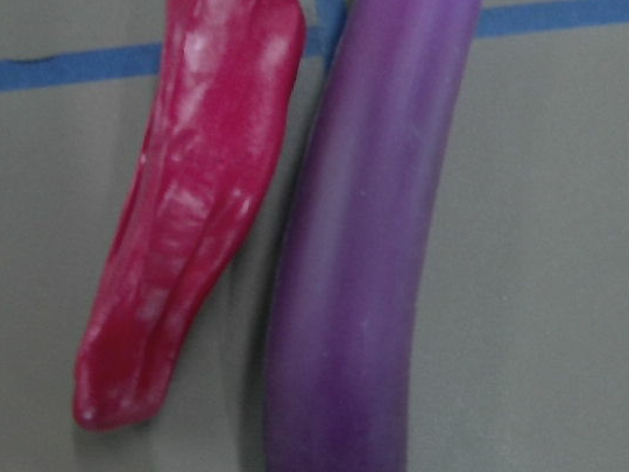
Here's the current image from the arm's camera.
The spot at pixel [393, 372] nearer to the lens than the spot at pixel [470, 248]?
Answer: Yes.
The spot at pixel [33, 18] is how far from the spot at pixel [562, 322]? In mm, please.
Answer: 202
Along the viewing direction, how far away is the spot at pixel [562, 322]? In mm, please.
Answer: 188
How far from the camera would you say the spot at pixel [475, 230] is? In mm, please.
Answer: 186
Give the depth of the spot at pixel [85, 435] relative to the camera. In mm, please.
Answer: 169
I'd like the distance from the camera to the spot at pixel [255, 435]. In mm, please.
Answer: 175
Please tell me the depth of the spot at pixel [33, 18] as seen from the camera. In mm, please.
Answer: 171
